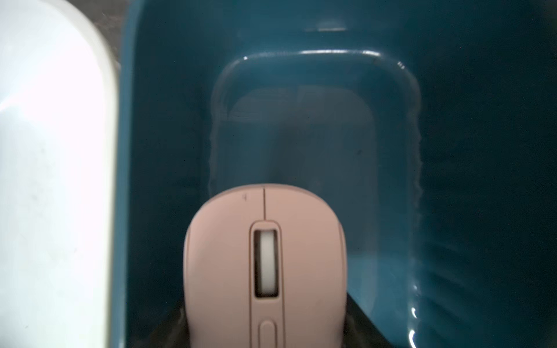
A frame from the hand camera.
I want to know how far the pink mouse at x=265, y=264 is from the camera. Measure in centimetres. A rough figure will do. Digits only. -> 7
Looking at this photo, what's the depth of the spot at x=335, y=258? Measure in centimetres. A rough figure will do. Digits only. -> 7
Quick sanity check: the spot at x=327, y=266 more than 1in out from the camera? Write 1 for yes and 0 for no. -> 1
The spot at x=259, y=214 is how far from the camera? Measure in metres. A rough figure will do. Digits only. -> 0.07
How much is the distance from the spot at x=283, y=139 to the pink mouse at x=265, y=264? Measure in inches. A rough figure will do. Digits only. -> 3
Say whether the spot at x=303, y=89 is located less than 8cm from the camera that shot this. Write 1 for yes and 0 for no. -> 0
